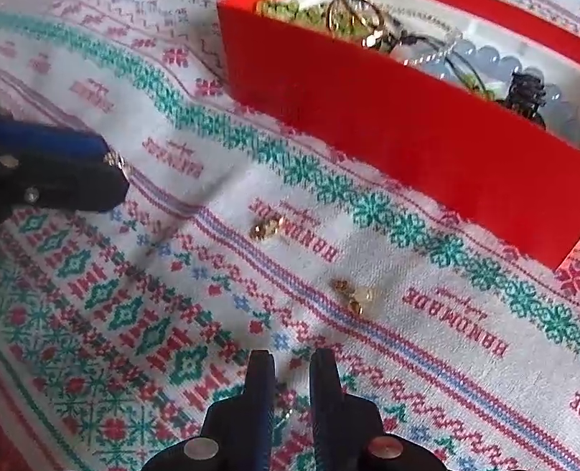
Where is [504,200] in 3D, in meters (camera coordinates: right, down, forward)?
(0.079, -0.013, 0.149)

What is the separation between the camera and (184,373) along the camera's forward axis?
0.13 metres

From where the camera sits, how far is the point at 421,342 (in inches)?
5.40

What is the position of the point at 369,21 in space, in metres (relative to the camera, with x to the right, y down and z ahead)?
(0.036, -0.098, 0.182)

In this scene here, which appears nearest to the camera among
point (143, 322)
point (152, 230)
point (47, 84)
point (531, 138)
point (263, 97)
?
point (531, 138)

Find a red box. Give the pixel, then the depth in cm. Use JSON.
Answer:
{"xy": [405, 132], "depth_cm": 16.1}

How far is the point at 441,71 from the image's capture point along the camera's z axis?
0.16m

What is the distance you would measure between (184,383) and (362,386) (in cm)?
5.6

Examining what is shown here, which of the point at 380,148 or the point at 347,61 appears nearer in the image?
the point at 347,61

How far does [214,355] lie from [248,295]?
0.03m

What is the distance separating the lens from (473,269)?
0.15 metres

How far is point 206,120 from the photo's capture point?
0.677ft

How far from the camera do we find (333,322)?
14.6cm

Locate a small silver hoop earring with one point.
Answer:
[283,412]

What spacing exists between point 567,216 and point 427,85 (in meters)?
0.07

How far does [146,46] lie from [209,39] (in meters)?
0.04

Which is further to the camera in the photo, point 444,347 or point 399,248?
point 399,248

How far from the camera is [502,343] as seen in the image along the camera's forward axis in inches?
5.23

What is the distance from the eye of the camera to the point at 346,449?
0.08 meters
